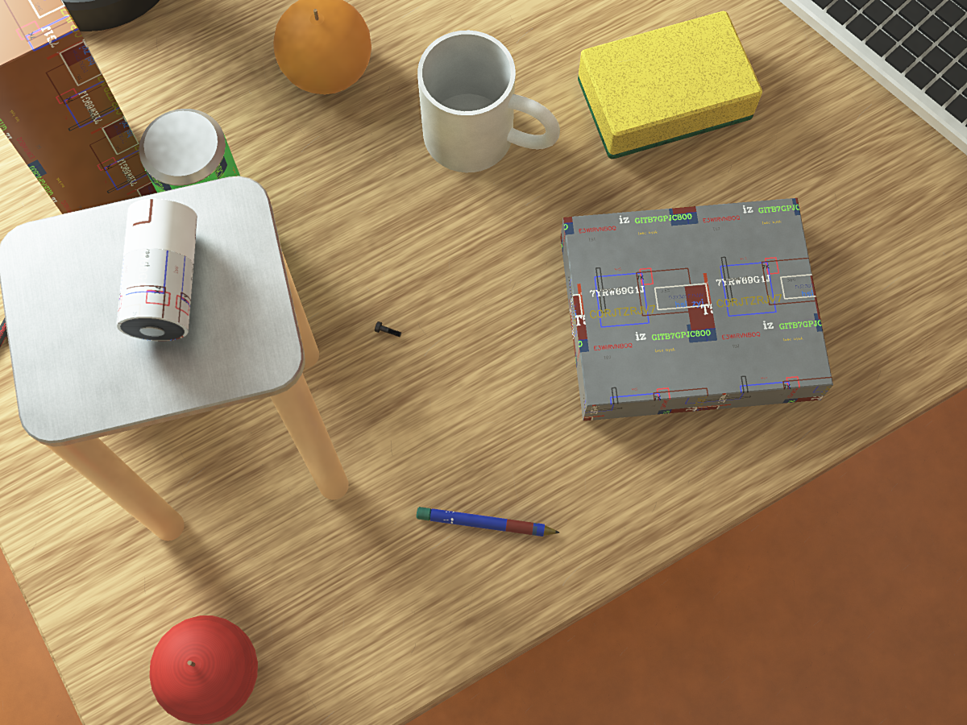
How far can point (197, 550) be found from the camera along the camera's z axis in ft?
2.73

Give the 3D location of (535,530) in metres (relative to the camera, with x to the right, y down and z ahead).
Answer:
(0.034, 0.109, 0.827)

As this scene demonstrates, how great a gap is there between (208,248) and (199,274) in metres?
0.01

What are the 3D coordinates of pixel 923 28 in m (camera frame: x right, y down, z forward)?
(0.326, -0.247, 0.941)

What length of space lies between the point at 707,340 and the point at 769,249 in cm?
8.0

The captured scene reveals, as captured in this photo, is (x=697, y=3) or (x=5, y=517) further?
(x=697, y=3)

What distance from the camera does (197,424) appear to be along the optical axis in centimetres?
85.9

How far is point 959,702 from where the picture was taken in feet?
5.60

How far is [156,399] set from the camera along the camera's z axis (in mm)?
609

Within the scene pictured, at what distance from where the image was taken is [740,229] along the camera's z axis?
2.848 ft

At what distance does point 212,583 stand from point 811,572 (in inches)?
45.03

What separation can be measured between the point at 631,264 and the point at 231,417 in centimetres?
29.0

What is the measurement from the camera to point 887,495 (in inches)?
70.90

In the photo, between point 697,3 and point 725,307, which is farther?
point 697,3

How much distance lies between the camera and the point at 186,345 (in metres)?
0.62

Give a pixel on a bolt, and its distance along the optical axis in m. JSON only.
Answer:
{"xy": [386, 329], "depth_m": 0.875}

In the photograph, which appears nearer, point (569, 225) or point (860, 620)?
point (569, 225)

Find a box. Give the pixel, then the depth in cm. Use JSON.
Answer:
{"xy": [693, 309], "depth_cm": 84.9}

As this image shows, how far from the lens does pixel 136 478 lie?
2.371 ft
